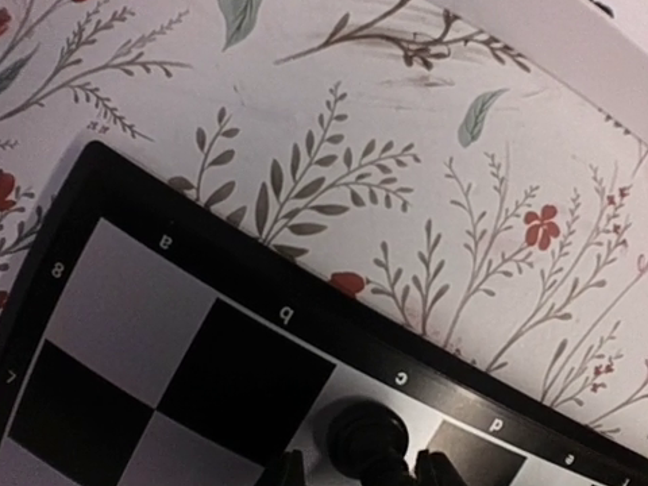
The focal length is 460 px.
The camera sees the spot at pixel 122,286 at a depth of 0.098 m.
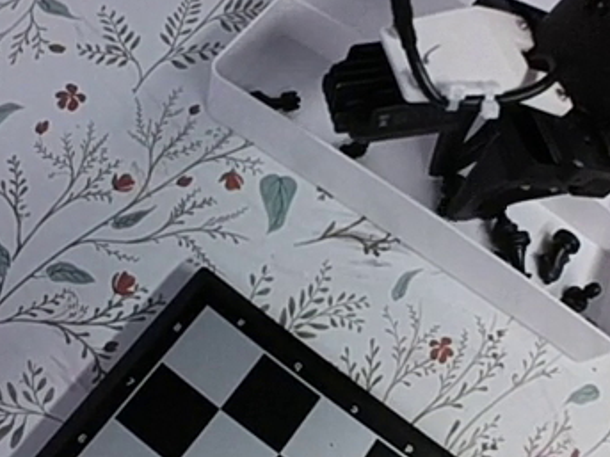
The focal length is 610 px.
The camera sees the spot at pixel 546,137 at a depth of 0.227 m.
